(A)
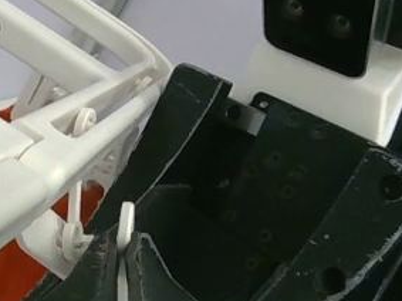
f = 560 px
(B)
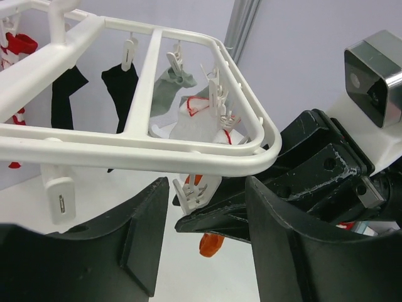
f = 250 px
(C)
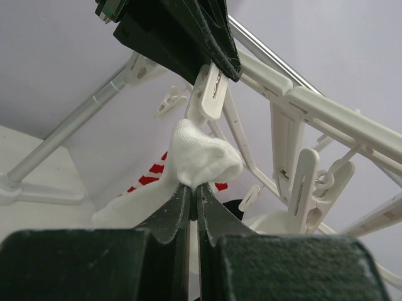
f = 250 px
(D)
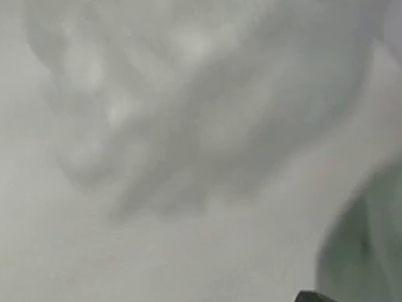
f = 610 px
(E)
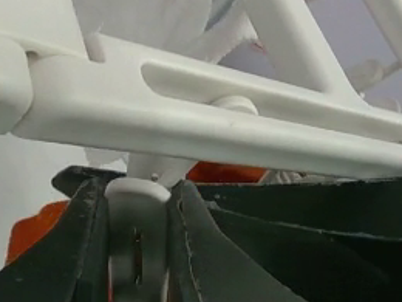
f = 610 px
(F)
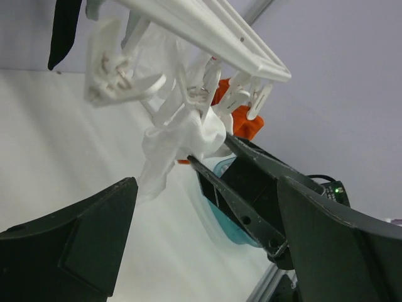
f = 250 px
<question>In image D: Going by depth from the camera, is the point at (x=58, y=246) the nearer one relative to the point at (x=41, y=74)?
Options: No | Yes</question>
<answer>Yes</answer>
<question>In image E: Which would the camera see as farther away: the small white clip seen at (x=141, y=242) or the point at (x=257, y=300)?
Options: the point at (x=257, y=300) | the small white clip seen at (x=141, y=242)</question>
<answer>the small white clip seen at (x=141, y=242)</answer>
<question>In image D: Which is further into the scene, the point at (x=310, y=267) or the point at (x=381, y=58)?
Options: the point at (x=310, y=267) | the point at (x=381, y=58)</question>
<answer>the point at (x=381, y=58)</answer>
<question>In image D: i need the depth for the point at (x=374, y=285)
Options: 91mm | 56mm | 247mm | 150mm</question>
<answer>247mm</answer>
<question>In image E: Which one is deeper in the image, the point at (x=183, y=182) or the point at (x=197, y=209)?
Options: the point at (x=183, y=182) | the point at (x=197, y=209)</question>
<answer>the point at (x=183, y=182)</answer>
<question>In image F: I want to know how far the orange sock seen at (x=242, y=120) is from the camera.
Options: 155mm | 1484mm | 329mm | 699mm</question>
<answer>329mm</answer>
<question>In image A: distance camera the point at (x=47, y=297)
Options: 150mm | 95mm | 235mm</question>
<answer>95mm</answer>
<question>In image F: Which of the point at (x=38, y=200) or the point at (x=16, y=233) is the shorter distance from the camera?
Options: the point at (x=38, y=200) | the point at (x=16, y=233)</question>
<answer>the point at (x=16, y=233)</answer>
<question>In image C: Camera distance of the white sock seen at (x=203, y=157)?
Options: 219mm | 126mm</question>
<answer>126mm</answer>
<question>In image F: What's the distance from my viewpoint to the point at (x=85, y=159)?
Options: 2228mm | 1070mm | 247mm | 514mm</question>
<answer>514mm</answer>
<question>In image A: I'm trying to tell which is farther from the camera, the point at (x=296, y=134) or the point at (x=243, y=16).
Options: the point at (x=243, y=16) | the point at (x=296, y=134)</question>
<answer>the point at (x=243, y=16)</answer>
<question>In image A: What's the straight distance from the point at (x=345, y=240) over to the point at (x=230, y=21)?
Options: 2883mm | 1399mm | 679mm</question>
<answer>679mm</answer>
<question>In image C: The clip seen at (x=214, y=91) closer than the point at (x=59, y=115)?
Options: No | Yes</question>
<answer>Yes</answer>
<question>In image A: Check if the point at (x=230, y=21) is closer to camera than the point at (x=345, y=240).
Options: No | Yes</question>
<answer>No</answer>
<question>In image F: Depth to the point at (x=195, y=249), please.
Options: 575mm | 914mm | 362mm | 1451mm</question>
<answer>575mm</answer>
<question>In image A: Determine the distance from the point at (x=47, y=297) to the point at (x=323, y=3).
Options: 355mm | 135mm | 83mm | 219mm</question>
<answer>135mm</answer>
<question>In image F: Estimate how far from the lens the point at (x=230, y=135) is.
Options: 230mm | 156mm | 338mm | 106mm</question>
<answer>230mm</answer>
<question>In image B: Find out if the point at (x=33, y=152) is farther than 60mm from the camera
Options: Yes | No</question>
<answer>Yes</answer>
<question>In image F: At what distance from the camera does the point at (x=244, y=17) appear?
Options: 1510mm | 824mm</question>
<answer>824mm</answer>
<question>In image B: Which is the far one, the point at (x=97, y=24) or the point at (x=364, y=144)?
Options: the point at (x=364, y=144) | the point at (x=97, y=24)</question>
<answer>the point at (x=97, y=24)</answer>
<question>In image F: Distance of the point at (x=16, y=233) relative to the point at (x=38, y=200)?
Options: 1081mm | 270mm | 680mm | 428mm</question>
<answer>428mm</answer>
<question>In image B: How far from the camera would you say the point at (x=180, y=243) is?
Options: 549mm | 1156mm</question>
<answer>549mm</answer>
